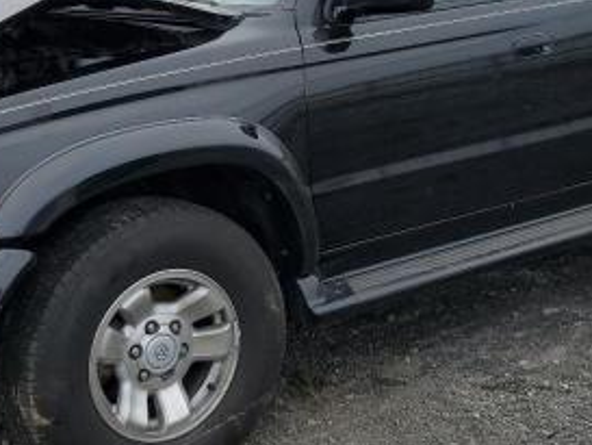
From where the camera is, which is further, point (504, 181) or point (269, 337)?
point (504, 181)

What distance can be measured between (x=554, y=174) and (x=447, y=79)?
0.70 metres

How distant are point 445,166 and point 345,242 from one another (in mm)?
480

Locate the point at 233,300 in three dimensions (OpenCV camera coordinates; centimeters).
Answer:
(-19, 24, 336)

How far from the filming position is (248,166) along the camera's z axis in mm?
3342

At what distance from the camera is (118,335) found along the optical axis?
125 inches

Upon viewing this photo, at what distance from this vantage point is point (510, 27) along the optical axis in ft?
13.2

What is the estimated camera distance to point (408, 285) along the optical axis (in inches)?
148

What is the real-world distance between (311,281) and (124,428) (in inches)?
31.5

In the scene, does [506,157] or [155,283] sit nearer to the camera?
[155,283]

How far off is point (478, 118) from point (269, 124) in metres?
0.91

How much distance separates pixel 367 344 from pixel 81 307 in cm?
172

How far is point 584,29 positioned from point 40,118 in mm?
2236

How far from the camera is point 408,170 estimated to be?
3801mm

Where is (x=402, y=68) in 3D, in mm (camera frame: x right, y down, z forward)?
(367, -532, 3739)

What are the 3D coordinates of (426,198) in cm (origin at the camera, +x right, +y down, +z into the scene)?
(46, -9, 387)

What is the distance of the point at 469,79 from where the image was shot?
390 cm

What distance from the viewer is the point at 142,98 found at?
127 inches

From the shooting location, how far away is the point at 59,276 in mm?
3034

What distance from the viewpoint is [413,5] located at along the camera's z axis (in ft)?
11.4

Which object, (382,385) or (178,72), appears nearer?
(178,72)
